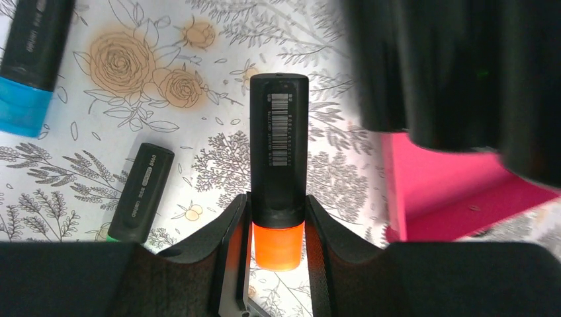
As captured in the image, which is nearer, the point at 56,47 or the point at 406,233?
the point at 56,47

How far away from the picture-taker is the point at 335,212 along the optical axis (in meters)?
0.260

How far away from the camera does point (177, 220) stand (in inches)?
8.99

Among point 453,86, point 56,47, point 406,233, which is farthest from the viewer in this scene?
point 406,233

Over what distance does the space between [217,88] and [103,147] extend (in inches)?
3.60

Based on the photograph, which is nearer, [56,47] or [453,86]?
[453,86]

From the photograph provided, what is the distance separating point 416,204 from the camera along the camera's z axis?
268 millimetres

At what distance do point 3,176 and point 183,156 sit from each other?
118 millimetres

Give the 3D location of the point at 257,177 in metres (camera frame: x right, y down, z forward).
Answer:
(-0.011, 0.007, 0.129)

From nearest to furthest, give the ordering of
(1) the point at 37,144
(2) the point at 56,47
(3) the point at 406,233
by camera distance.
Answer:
(2) the point at 56,47 → (1) the point at 37,144 → (3) the point at 406,233

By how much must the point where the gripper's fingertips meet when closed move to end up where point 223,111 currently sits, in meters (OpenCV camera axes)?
(-0.042, -0.056, 0.065)

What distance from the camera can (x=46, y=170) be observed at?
197 millimetres

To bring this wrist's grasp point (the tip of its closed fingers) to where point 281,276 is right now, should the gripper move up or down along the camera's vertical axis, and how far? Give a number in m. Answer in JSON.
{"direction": "down", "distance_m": 0.089}

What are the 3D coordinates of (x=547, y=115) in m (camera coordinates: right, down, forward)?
(0.085, -0.015, 0.090)

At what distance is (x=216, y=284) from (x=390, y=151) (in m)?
0.187

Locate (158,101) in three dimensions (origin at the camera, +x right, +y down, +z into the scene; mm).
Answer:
(-88, -43, 202)

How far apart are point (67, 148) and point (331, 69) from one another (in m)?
0.202

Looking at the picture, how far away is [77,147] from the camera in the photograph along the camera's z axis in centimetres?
19.8

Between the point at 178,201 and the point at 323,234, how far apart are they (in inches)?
6.49

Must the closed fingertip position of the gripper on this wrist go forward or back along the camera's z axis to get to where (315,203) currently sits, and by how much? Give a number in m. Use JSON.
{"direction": "back", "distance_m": 0.025}

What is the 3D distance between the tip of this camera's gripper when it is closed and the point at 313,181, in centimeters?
10.2

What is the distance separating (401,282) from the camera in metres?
0.032

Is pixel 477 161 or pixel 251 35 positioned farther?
pixel 477 161

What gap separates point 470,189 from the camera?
0.278 metres

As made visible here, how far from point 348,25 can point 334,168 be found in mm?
115

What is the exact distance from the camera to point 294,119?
12.1 cm

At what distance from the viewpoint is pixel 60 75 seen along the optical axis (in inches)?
7.26
